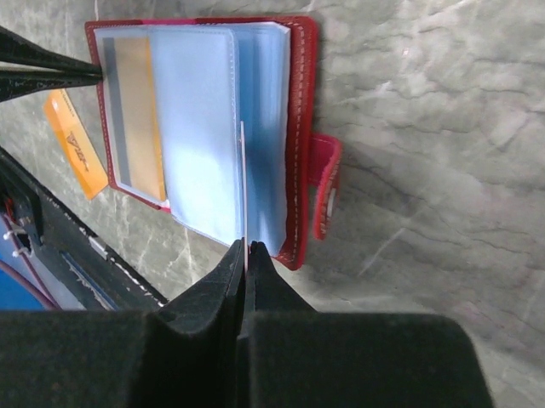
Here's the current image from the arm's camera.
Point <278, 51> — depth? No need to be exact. 13 centimetres
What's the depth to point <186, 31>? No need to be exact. 15 centimetres
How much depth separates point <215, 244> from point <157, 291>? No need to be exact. 7 centimetres
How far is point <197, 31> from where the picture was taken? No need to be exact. 14 centimetres
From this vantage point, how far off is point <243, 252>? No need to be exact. 13 centimetres
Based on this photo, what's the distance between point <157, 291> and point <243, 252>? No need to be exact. 18 centimetres
